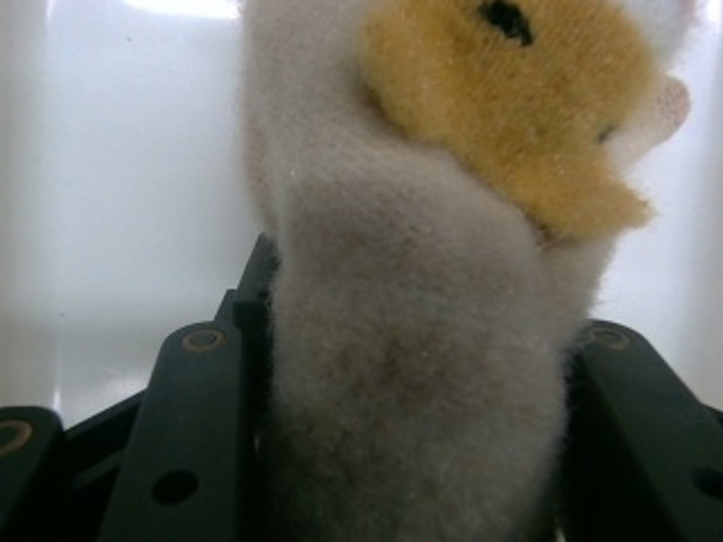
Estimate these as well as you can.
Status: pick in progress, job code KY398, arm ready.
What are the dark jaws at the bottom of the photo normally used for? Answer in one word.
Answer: Gripping
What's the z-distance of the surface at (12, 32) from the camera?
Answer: 0.105 metres
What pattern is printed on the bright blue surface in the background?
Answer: The surface is white and plain.
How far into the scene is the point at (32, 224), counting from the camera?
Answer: 0.110 metres
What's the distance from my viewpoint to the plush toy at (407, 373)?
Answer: 0.064 metres
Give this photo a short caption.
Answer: Fuzzy soft toy between dark gripper jaws
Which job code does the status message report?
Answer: The status message reports job code KY398.
